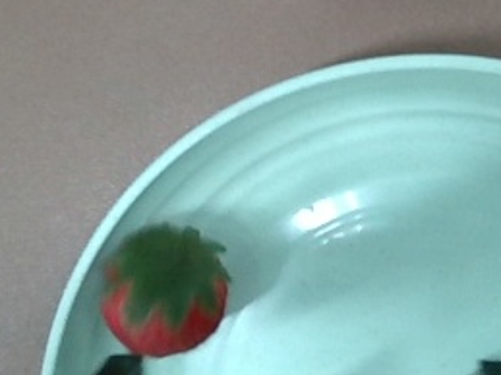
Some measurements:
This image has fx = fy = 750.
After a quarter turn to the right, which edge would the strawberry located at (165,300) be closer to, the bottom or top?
top
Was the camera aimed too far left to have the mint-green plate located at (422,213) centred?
yes
